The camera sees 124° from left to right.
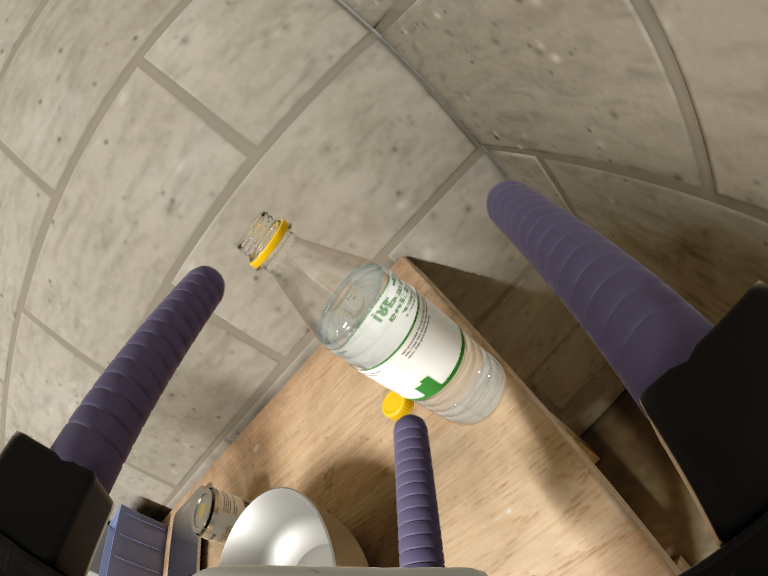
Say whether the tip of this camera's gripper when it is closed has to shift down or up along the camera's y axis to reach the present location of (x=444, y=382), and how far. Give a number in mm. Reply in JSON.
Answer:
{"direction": "down", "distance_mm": 51}

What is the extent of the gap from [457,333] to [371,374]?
6.3cm

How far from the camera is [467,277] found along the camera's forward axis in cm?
56.8

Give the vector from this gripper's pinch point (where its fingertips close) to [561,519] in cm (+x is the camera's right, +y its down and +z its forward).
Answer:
(11.2, 13.0, 2.3)

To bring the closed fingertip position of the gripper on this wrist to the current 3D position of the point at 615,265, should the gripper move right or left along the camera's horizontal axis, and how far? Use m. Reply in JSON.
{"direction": "right", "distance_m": 0.045}

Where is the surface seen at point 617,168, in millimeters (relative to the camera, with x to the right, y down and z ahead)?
(211, -108, 260)

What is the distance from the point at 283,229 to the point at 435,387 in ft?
0.440

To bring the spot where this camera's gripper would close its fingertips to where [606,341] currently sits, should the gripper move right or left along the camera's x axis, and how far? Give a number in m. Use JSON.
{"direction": "right", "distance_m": 0.040}

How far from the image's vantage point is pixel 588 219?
1.297ft

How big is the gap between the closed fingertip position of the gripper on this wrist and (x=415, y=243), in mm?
391

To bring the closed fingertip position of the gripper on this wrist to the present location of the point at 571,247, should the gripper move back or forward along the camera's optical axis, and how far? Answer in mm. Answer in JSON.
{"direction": "back", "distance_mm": 77}

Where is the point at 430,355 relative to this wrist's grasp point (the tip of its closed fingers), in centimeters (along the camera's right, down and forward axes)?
(3.3, 3.1, 7.0)

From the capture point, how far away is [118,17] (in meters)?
0.274

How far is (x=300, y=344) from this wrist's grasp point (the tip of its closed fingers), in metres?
0.428

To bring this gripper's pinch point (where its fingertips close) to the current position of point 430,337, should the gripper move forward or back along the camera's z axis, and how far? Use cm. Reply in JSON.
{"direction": "forward", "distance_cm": 6.9}

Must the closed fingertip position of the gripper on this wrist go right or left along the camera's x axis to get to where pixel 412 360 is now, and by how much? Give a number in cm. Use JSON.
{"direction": "right", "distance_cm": 2.1}

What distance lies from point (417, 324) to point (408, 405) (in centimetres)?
14.3

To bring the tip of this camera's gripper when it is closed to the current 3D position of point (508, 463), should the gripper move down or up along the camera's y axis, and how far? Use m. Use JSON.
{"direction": "down", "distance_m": 0.113}

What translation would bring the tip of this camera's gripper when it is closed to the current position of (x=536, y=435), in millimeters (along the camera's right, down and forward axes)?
(110, 92, 74)

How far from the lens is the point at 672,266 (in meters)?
0.291
